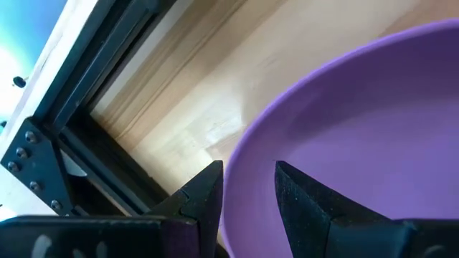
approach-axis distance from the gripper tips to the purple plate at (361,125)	1 cm.
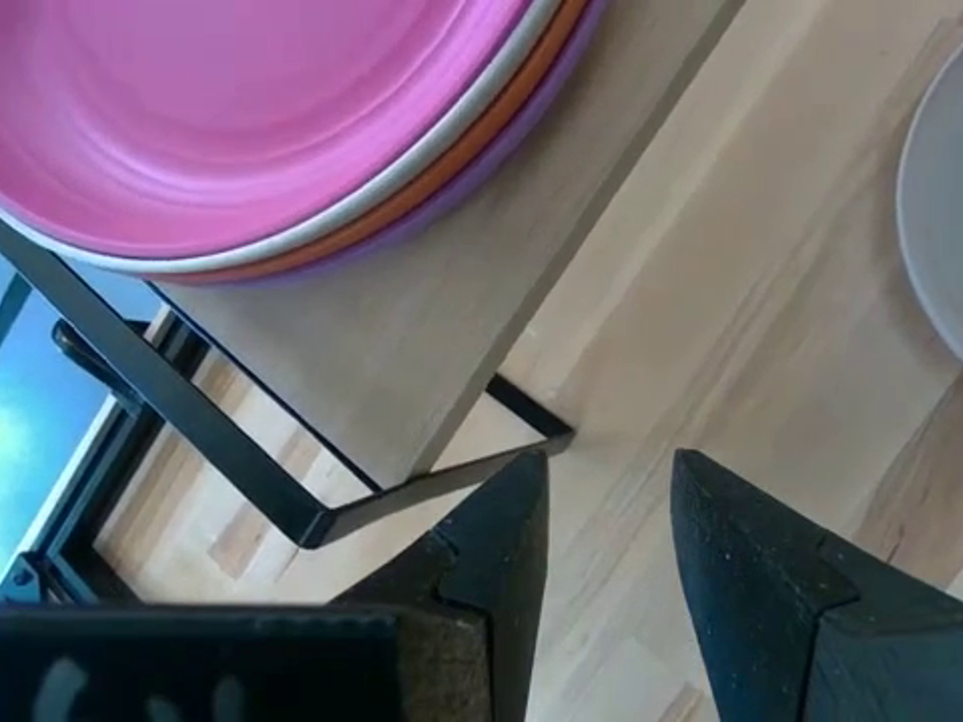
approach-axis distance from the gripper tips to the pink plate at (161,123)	7 cm.
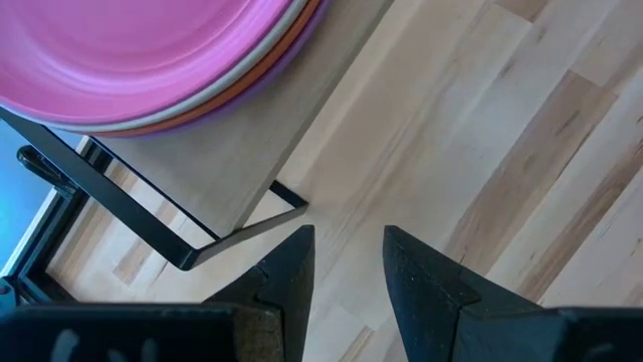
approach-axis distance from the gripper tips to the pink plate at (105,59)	5 cm.
